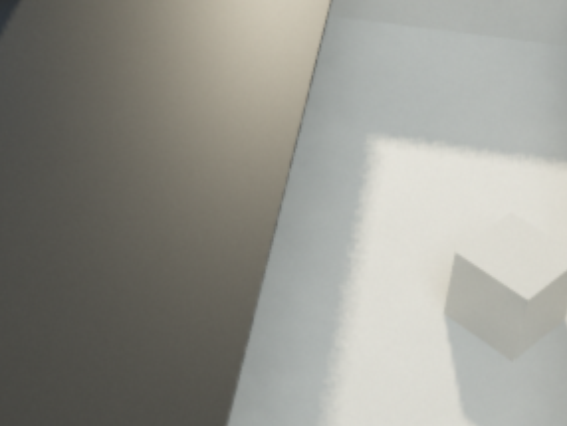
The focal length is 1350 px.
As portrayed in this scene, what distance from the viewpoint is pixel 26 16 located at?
48.3 centimetres

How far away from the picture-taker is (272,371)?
49.4cm

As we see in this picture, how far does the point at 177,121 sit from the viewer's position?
1.452 ft

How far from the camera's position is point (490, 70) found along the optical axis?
2.092 feet

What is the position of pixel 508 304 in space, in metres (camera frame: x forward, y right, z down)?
(0.491, 0.079, 0.032)

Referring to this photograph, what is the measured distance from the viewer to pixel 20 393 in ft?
1.164

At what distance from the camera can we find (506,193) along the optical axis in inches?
22.60

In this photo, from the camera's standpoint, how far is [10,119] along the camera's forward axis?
439 mm

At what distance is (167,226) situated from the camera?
1.330 feet

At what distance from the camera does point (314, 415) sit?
1.576ft
